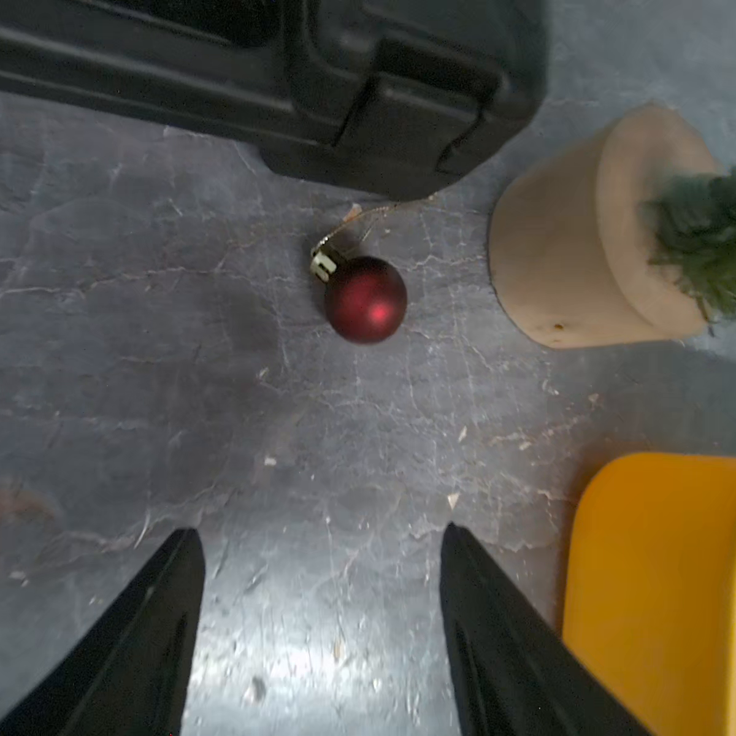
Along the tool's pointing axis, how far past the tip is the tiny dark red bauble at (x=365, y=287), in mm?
66mm
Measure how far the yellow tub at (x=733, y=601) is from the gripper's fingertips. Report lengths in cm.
12.8cm
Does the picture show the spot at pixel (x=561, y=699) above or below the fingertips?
below
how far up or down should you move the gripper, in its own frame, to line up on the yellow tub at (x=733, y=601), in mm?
27mm down
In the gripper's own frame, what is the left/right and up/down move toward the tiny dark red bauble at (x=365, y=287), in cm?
1.7cm right and 4.7cm up
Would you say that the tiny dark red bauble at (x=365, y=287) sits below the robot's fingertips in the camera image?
no
